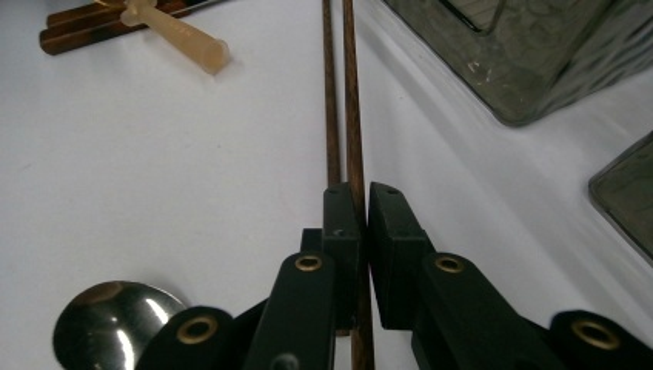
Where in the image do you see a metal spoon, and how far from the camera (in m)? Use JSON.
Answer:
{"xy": [108, 319], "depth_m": 0.123}

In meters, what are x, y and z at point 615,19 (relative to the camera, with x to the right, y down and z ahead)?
(0.102, -0.059, 0.118)

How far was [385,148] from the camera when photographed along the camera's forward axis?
16.6 cm

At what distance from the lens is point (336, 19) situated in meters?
0.218

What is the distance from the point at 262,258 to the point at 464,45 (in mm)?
142

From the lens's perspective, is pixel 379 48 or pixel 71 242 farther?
pixel 379 48

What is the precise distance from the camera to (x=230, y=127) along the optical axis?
0.183 metres

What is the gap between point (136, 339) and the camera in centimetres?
12.2

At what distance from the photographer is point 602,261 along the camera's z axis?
0.429 ft

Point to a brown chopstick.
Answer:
(351, 125)

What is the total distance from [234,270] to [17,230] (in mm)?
115

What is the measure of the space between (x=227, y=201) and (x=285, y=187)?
0.029 metres

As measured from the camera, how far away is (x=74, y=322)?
120 mm

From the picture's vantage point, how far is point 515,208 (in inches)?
5.69

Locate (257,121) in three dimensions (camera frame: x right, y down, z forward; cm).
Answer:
(-3.7, -3.5, 18.3)

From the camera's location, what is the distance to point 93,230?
0.159 m

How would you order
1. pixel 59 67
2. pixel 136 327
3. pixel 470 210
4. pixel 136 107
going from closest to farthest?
1. pixel 136 327
2. pixel 470 210
3. pixel 136 107
4. pixel 59 67

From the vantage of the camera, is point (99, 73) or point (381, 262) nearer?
point (381, 262)

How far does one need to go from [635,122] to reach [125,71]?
28.7 centimetres
